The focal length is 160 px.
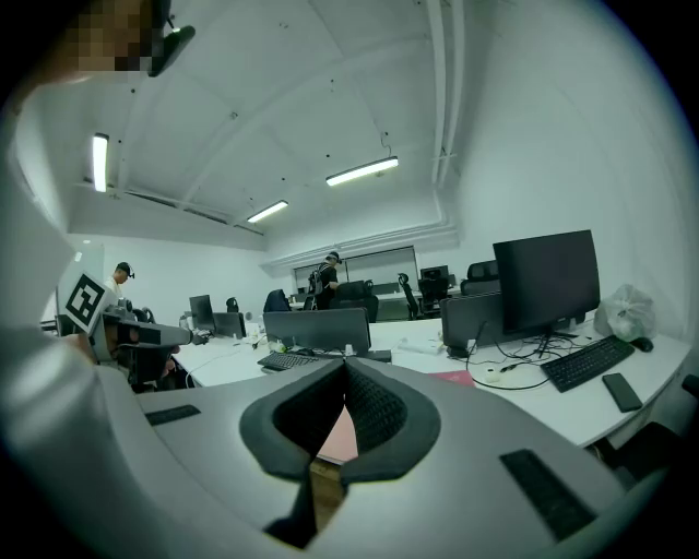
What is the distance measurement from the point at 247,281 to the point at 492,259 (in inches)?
215.37

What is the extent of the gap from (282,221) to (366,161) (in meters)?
3.127

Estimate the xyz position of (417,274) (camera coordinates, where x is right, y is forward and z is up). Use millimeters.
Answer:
(1645, 3637, 14)

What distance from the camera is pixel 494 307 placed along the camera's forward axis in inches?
22.82

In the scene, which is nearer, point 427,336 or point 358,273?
point 427,336

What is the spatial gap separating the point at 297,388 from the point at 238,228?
5.523m

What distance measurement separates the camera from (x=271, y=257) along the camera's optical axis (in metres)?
5.112

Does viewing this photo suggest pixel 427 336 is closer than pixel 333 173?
Yes

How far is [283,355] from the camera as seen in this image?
82.4 centimetres

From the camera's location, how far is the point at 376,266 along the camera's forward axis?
13.599 ft

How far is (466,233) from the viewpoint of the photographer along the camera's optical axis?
2.720 meters

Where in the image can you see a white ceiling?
(329,88)

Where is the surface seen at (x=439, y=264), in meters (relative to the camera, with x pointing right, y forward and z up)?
(2.080, 3.398, 0.234)

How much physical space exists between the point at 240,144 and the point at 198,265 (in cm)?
279.1

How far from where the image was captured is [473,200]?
6.863 ft

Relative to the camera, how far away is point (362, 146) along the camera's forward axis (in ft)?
7.999

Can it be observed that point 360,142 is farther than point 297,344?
Yes

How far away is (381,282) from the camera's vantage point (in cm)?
408.6
